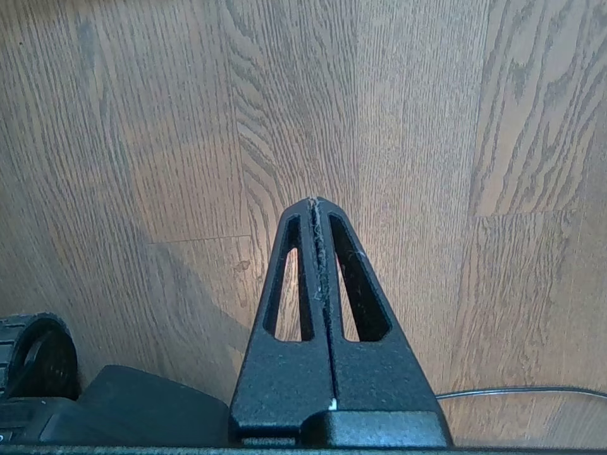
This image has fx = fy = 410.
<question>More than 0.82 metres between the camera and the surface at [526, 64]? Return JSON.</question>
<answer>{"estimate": false}</answer>
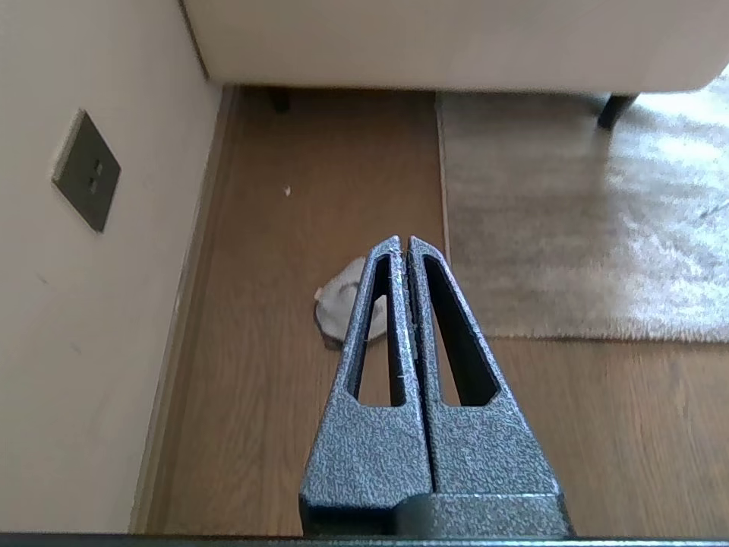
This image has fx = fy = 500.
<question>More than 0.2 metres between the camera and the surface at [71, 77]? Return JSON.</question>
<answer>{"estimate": true}</answer>
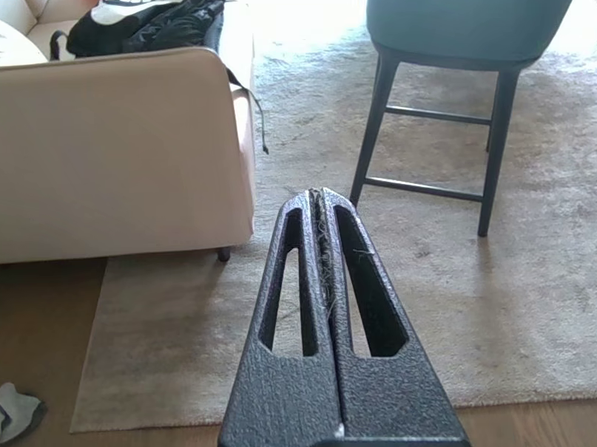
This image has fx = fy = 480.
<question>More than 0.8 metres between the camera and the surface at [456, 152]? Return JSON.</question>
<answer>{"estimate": true}</answer>
